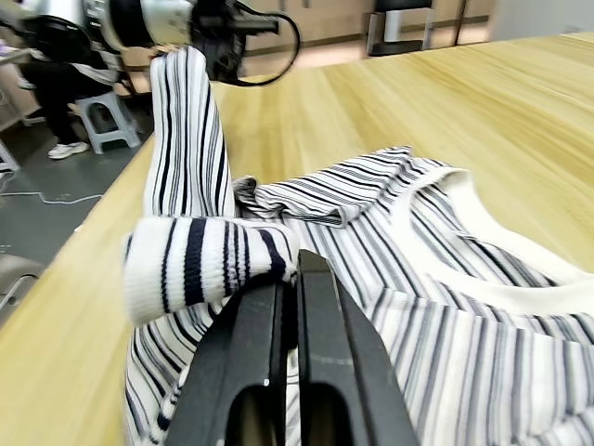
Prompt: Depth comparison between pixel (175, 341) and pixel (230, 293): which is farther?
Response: Pixel (175, 341)

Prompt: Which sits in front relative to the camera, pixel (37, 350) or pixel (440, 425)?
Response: Pixel (440, 425)

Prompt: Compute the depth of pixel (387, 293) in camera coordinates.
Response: 0.181 meters

